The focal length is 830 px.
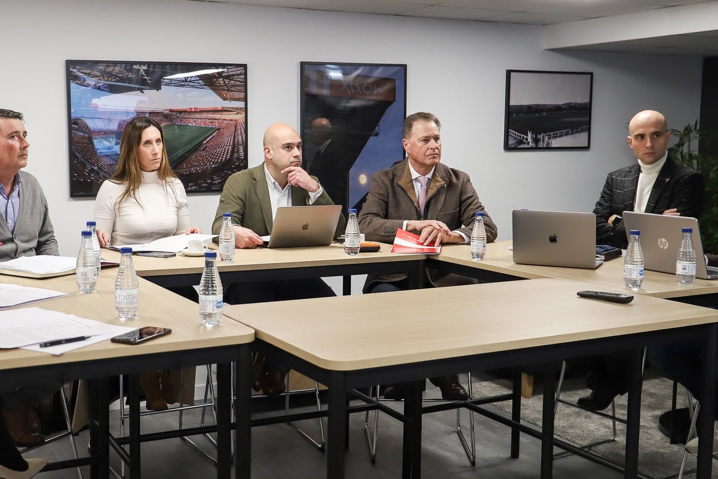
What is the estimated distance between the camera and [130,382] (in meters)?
2.91

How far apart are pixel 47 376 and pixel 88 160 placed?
363 centimetres

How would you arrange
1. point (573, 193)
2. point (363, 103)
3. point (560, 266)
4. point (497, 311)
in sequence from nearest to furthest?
1. point (497, 311)
2. point (560, 266)
3. point (363, 103)
4. point (573, 193)

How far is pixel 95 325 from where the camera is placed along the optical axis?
200 cm

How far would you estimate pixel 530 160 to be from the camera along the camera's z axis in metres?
6.85

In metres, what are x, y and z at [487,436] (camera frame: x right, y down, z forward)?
(0.62, 0.95, 4.09)

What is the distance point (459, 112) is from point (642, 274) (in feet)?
12.0

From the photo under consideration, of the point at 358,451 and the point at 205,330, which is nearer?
the point at 205,330

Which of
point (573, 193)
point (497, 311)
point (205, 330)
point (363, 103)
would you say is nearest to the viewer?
point (205, 330)

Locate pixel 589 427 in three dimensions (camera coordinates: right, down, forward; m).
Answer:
(1.15, 0.94, 4.27)

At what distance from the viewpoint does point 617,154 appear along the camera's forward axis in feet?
24.0

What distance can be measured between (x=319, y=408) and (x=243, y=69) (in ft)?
8.57

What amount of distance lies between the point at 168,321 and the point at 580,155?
18.4ft

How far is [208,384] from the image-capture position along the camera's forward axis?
393 centimetres

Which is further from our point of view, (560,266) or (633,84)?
(633,84)

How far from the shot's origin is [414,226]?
13.0ft

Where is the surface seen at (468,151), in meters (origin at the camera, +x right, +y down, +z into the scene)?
(0.84, -0.69, 6.54)

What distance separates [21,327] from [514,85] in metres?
5.38

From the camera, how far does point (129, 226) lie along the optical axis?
4145mm

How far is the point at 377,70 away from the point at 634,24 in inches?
73.0

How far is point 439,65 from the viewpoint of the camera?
634cm

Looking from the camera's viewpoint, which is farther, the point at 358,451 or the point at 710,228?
the point at 710,228

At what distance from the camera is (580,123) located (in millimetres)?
7071
